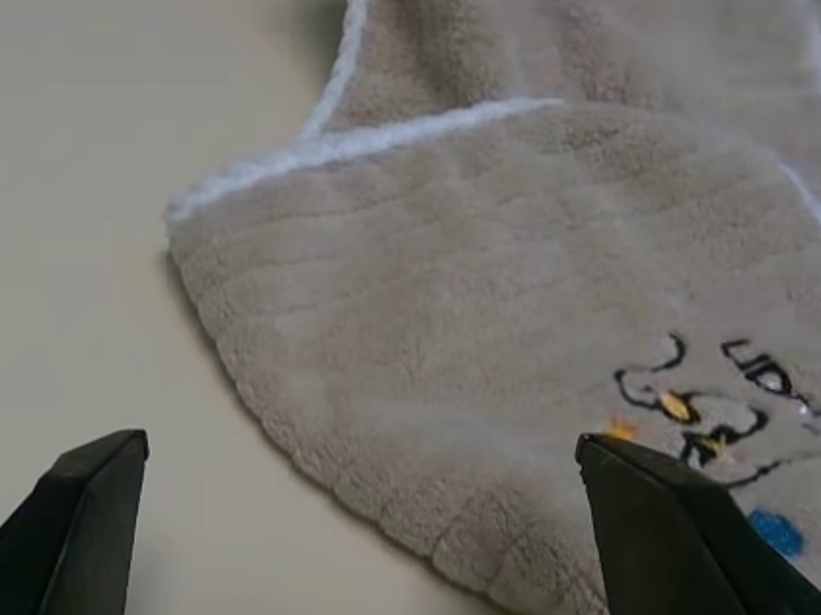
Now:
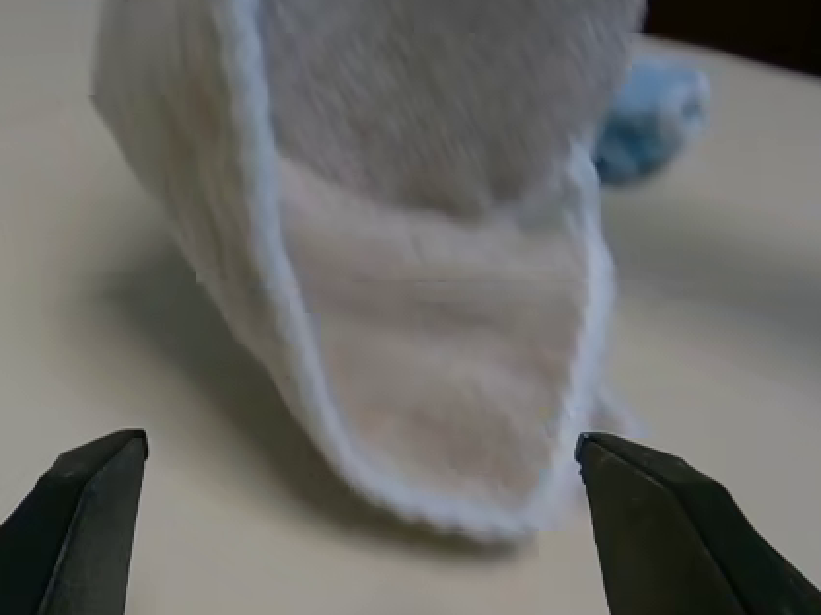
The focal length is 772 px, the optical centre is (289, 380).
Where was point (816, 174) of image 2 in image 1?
out of view
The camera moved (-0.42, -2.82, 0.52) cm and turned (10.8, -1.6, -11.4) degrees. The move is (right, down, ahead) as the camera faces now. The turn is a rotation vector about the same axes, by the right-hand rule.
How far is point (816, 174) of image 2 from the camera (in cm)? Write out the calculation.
In image 1: out of view, so can't triangulate
Depth ≈ 50.6 cm
